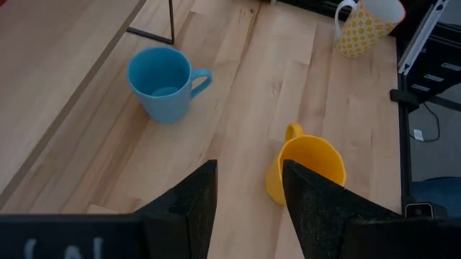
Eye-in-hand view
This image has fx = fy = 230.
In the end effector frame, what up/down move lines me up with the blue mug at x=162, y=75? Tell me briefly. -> The blue mug at x=162, y=75 is 13 millimeters up.
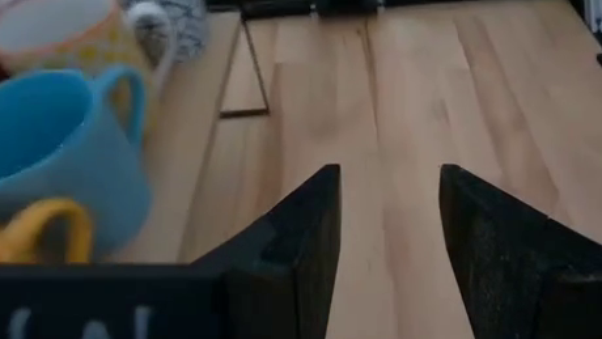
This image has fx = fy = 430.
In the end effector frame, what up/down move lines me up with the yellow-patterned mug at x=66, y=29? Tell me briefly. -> The yellow-patterned mug at x=66, y=29 is 15 millimeters up.
